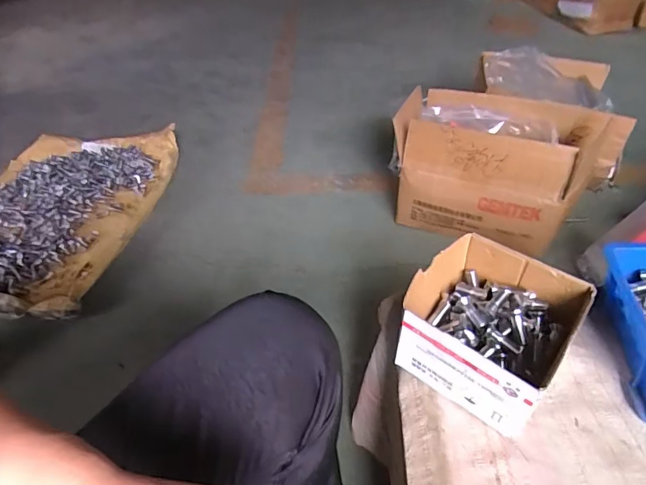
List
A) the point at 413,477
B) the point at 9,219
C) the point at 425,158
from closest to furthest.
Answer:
the point at 413,477
the point at 425,158
the point at 9,219

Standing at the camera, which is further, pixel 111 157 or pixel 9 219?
pixel 111 157

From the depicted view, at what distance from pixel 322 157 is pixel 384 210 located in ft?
1.603

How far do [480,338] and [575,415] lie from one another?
0.107m

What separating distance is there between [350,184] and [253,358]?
105.3 cm

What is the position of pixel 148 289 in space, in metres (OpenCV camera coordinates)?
(-0.391, 0.105, 1.025)

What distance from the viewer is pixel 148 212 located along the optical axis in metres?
1.232

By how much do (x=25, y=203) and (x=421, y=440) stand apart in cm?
129.3

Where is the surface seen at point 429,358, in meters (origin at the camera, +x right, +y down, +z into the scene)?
(0.099, 0.108, 0.426)

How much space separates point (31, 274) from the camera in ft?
3.420

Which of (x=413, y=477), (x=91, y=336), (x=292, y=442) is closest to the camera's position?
(x=292, y=442)

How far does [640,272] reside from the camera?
0.496 metres

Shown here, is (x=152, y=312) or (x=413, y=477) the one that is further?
(x=152, y=312)

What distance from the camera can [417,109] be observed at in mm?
1068

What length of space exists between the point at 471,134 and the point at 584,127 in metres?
0.346

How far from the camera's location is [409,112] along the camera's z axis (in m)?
1.066

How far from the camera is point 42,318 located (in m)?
0.918

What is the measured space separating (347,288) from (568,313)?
605 mm

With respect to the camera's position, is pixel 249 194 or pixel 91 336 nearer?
pixel 91 336

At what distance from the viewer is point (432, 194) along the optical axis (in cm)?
104.7

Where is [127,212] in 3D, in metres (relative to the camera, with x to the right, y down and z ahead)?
(-0.530, -0.081, 1.238)

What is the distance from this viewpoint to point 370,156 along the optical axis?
1.573 metres

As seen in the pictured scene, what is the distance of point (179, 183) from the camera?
4.483 ft
